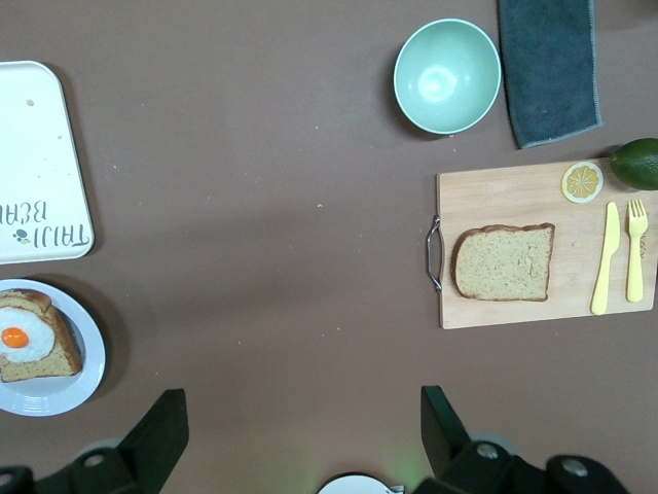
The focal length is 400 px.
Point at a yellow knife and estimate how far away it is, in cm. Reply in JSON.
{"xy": [611, 241], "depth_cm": 58.3}
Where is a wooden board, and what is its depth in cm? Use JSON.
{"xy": [517, 196], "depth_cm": 56.8}
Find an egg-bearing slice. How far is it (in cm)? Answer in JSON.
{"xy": [28, 339], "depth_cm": 56.3}
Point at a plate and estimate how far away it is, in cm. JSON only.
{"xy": [39, 396], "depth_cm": 60.8}
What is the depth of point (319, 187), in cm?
56.4
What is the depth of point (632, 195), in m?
0.569
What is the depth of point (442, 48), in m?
0.505
